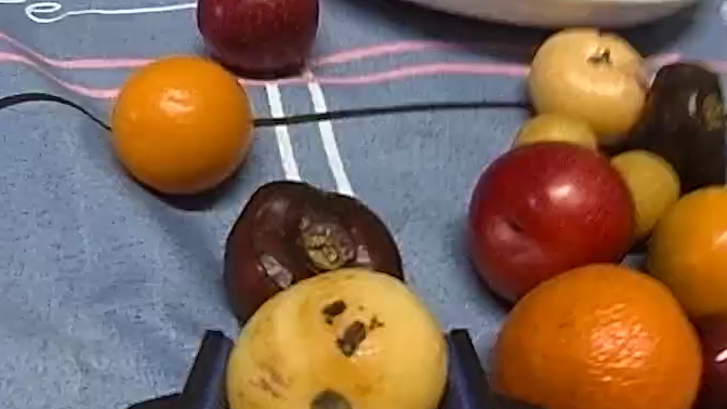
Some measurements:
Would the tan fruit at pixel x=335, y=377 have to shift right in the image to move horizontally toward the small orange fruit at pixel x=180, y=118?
no
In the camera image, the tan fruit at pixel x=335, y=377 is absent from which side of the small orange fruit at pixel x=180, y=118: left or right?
left
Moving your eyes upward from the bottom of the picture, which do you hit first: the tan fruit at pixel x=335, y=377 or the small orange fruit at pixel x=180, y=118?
the tan fruit
